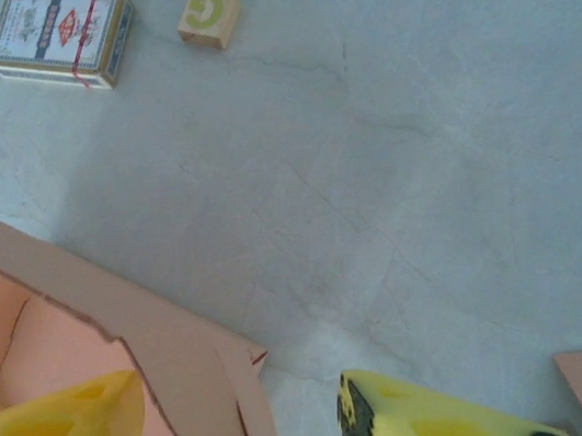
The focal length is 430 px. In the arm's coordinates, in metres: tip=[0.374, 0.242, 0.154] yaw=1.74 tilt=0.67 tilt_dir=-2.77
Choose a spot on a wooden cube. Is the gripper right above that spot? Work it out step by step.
Wooden cube: pixel (209, 16)
Where the gripper would land: (282, 348)
Error right in the picture ≈ -0.034 m
Error up in the picture ≈ 0.192 m
Picture right, in the arm's axes = (cos(yaw), sin(yaw)) = (cos(1.74), sin(1.74)) = (-0.168, 0.986)
Picture up, in the arm's axes = (-sin(yaw), cos(yaw)) = (-0.986, -0.168)
Move = error right × picture right + error up × picture up = -0.034 × (-0.168, 0.986) + 0.192 × (-0.986, -0.168) = (-0.184, -0.066) m
Goal = tip + move = (0.374, 0.242) + (-0.184, -0.066) = (0.190, 0.176) m
Distance to move = √((-0.184)² + (-0.066)²) = 0.195 m
Lined up (within 0.02 m)? 0.195 ≥ 0.02, so no
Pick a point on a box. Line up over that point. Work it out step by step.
Box: pixel (60, 33)
Where the gripper would land: (282, 348)
Error right in the picture ≈ -0.131 m
Error up in the picture ≈ 0.195 m
Picture right, in the arm's axes = (cos(yaw), sin(yaw)) = (cos(1.74), sin(1.74)) = (-0.168, 0.986)
Picture up, in the arm's axes = (-sin(yaw), cos(yaw)) = (-0.986, -0.168)
Move = error right × picture right + error up × picture up = -0.131 × (-0.168, 0.986) + 0.195 × (-0.986, -0.168) = (-0.170, -0.162) m
Goal = tip + move = (0.374, 0.242) + (-0.170, -0.162) = (0.204, 0.080) m
Distance to move = √((-0.170)² + (-0.162)²) = 0.235 m
Lined up before the move (within 0.02 m)? 0.235 ≥ 0.02, so no
